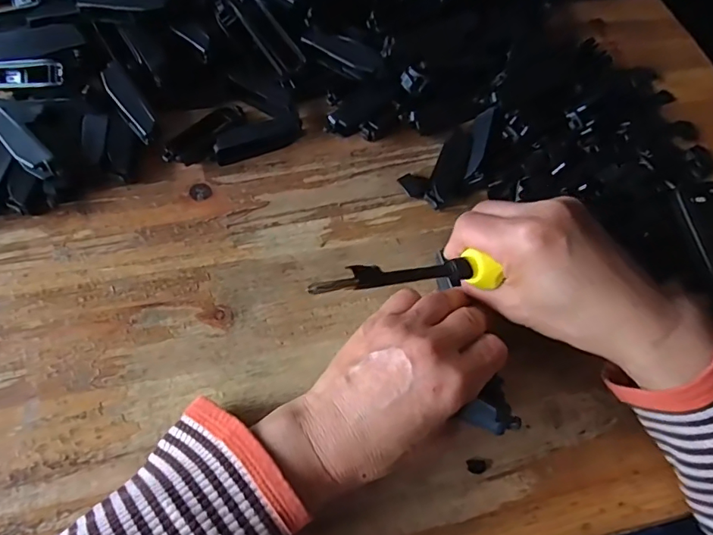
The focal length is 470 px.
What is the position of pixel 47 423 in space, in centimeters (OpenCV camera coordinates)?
(-17.7, 8.9, 25.8)

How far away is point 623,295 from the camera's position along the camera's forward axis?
24.1 centimetres

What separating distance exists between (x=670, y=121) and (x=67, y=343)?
510 millimetres

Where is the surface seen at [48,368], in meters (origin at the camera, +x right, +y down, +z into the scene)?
(-0.184, 0.061, 0.269)

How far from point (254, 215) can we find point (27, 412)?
7.26 inches

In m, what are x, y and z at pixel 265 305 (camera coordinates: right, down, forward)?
(-0.061, 0.025, 0.308)

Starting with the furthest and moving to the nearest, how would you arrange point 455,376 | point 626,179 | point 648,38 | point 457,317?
point 648,38, point 626,179, point 457,317, point 455,376

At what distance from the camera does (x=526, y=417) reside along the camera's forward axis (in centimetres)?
30.2

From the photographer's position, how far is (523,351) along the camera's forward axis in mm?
315

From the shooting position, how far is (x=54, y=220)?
309 millimetres

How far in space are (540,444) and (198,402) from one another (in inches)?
8.07

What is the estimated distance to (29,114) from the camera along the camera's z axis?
322 millimetres

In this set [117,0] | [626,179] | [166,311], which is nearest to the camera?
[166,311]

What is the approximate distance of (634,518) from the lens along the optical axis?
28.7cm

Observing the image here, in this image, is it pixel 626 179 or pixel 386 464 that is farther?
pixel 626 179

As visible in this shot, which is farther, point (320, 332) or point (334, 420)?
point (320, 332)

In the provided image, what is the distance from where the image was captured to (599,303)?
0.24 meters

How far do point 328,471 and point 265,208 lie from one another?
18.9cm

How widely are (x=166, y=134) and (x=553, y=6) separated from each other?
1.257ft

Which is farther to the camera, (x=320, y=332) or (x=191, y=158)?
(x=191, y=158)

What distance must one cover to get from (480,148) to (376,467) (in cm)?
24.8

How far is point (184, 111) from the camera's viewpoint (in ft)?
1.15

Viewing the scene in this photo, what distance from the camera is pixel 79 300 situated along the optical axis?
0.29 meters
